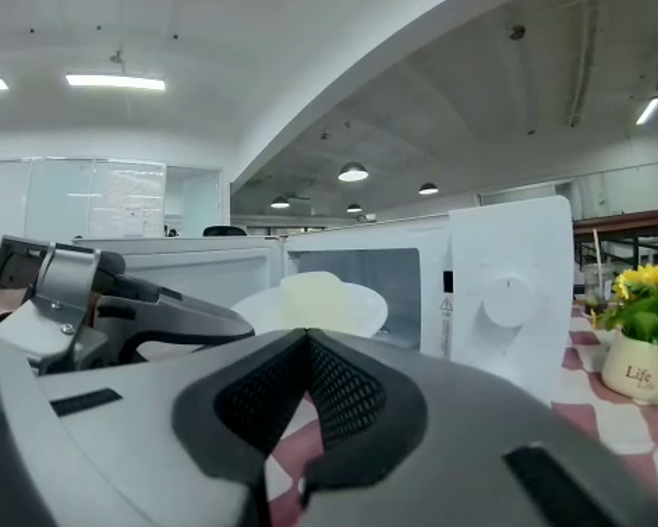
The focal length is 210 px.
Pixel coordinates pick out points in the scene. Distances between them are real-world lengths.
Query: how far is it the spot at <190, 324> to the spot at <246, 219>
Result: Looks like 5.452 metres.
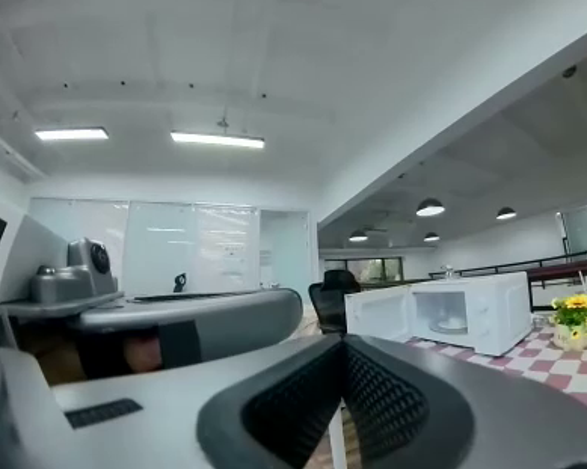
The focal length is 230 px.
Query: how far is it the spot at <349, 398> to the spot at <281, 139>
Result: Looks like 4.227 metres.
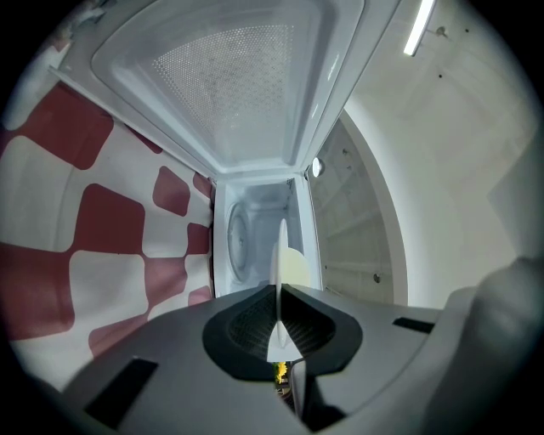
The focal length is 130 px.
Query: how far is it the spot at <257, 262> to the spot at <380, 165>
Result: Looks like 1.669 metres.
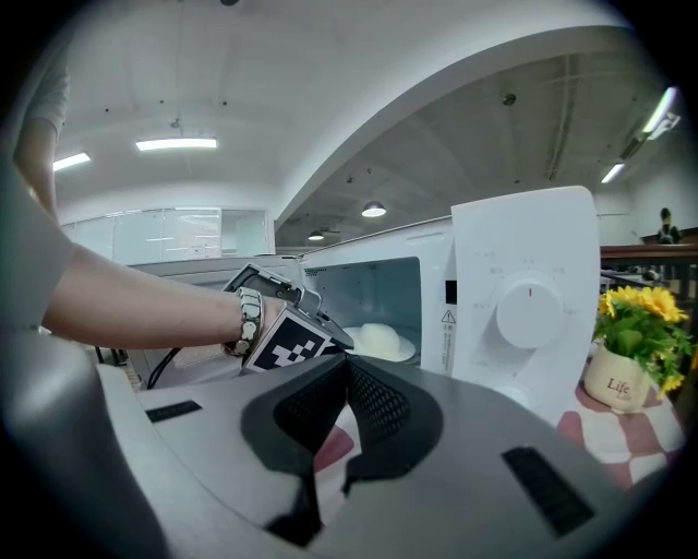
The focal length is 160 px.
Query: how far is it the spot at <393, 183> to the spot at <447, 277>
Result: Looks like 4.539 metres.
